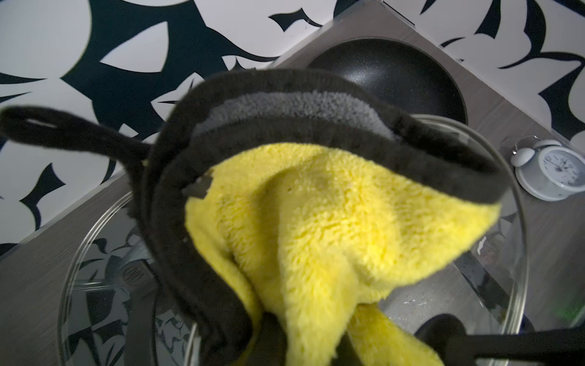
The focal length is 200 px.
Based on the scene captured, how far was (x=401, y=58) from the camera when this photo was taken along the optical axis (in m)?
0.41

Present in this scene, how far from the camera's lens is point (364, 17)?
557 mm

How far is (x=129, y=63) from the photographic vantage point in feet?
1.12

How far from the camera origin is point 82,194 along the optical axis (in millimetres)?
434

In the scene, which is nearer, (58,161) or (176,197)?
(176,197)

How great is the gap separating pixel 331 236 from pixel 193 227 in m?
0.05

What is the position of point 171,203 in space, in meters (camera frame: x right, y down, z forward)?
(-0.042, 0.009, 0.068)

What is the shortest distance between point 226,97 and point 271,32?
0.50 m

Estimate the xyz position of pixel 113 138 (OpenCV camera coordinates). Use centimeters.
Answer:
(-6.5, -1.2, 7.1)

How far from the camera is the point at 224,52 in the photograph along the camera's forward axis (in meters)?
0.43

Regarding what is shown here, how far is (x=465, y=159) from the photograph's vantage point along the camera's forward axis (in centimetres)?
6.1

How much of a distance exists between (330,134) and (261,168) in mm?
24

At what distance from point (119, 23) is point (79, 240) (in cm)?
38.8

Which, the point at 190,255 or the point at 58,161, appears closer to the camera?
the point at 190,255

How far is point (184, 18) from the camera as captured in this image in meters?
0.35

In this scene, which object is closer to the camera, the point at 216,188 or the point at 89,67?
the point at 216,188

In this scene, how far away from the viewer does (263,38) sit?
470mm
